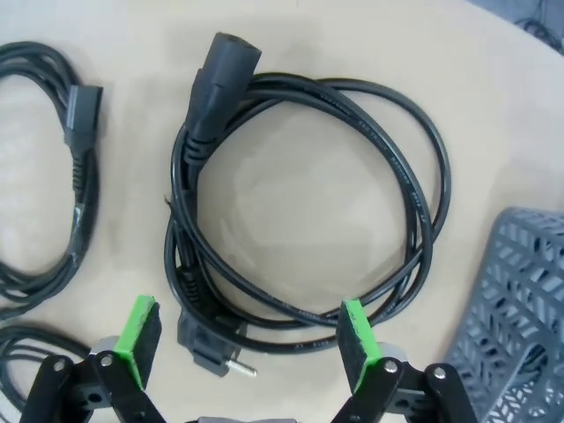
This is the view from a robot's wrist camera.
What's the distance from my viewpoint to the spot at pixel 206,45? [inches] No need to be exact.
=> 6 in
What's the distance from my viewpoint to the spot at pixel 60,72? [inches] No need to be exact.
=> 5 in
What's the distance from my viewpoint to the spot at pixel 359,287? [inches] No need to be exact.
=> 8 in
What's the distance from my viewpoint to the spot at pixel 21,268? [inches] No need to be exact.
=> 7 in
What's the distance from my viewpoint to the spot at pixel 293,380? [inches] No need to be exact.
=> 9 in
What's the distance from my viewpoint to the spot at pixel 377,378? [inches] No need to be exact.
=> 3 in
